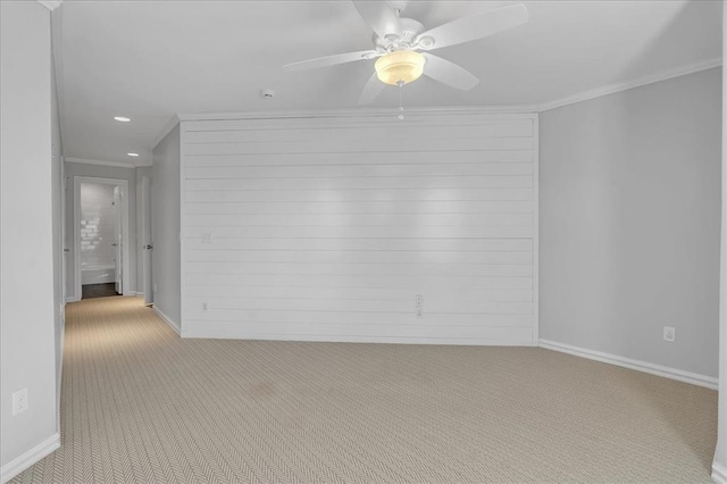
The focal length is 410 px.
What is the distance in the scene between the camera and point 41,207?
88.0 inches

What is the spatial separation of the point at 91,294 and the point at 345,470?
26.4ft

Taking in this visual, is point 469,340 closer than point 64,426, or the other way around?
point 64,426

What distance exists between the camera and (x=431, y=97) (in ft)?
13.4

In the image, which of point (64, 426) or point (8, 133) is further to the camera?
point (64, 426)

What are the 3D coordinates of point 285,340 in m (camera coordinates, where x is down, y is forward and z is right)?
(1.13, 4.68, -0.89)

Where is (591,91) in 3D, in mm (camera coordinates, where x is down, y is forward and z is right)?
(-1432, 3889, 2167)

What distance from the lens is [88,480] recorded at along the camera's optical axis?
2043 millimetres

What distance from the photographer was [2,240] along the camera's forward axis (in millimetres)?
2035

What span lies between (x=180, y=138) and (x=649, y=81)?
4823mm

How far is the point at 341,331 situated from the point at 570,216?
2.72m

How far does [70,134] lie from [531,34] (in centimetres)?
584

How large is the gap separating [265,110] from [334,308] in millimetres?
2356

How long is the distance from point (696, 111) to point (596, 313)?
1.91 m

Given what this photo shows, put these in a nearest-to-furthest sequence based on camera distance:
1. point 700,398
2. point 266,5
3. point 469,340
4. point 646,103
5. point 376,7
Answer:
point 376,7
point 266,5
point 700,398
point 646,103
point 469,340

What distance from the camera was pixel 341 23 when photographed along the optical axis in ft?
8.65

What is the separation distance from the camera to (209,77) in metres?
3.56

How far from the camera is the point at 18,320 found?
212 centimetres

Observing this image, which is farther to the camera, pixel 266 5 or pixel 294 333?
pixel 294 333

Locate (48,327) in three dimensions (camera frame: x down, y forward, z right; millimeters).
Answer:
(477, 2271, -1752)

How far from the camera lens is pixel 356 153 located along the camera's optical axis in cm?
461

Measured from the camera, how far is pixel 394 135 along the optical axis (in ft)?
14.9

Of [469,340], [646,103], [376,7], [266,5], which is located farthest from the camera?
[469,340]
